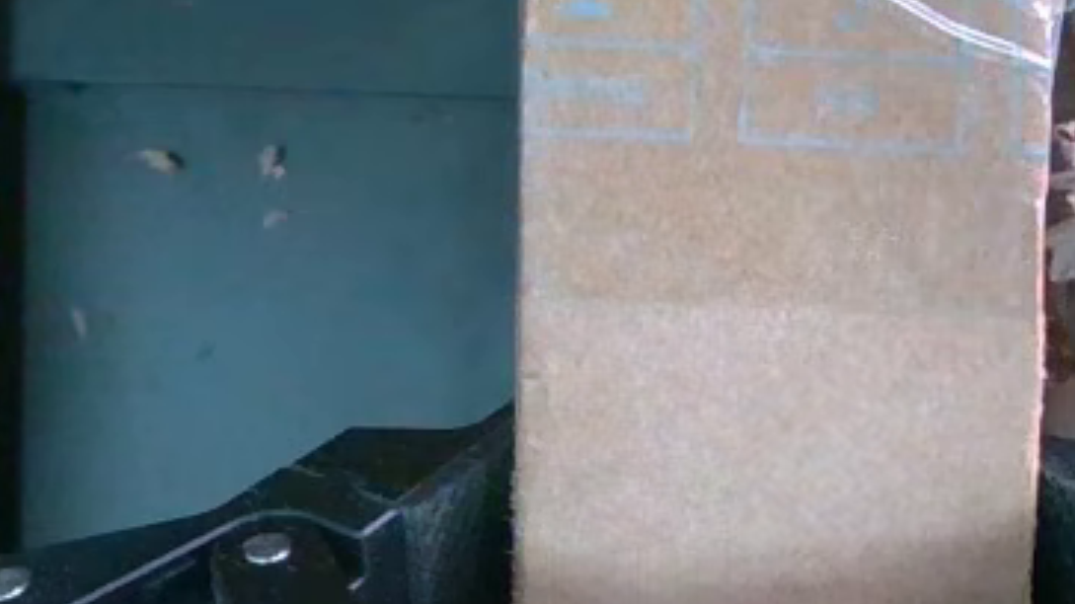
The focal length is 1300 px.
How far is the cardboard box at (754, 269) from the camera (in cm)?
12.4
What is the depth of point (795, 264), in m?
0.12
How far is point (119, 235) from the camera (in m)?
0.38
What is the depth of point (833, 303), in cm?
12.4
